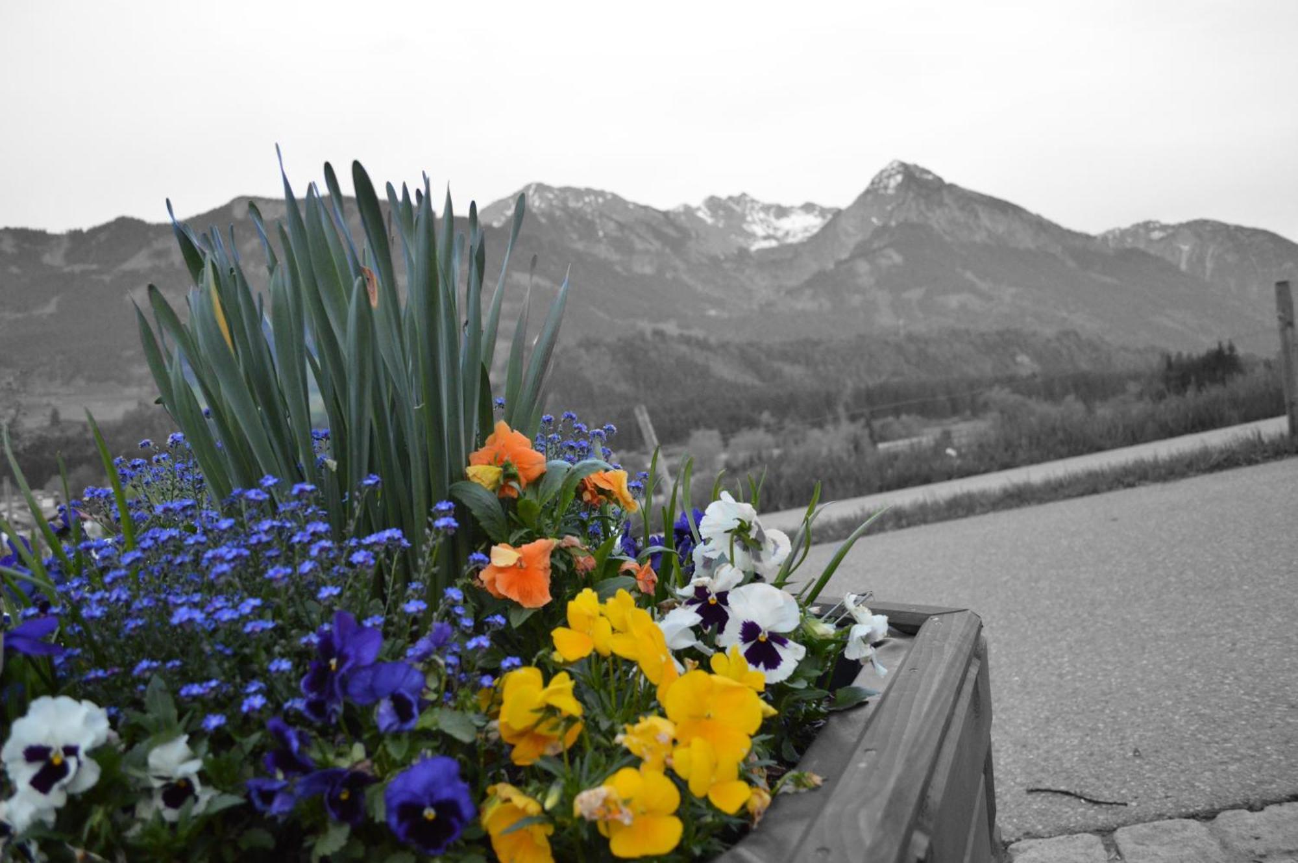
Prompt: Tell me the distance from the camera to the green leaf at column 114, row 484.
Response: 0.924 m

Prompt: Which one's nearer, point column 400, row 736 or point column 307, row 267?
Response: Point column 400, row 736

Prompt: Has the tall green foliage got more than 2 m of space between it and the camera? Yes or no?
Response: No

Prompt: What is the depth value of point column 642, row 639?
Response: 0.840 m

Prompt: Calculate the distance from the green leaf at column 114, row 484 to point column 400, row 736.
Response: 0.354 m

